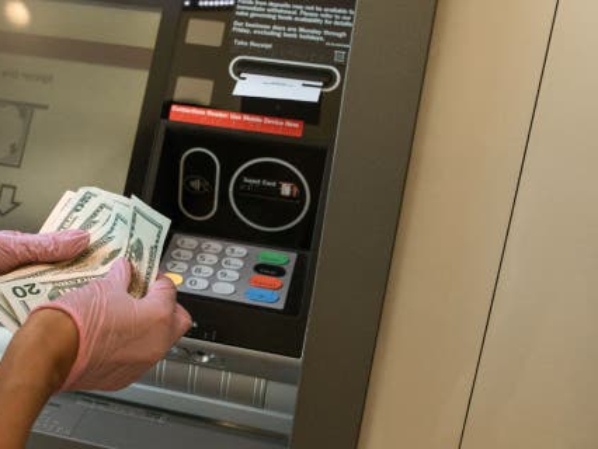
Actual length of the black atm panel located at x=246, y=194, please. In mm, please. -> 152 millimeters
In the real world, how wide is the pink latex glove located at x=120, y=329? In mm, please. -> 87 millimeters
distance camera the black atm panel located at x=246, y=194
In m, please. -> 1.265 meters
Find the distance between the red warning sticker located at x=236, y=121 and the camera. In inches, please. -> 50.1 inches
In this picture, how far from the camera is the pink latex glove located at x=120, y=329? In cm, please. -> 112.9 centimeters
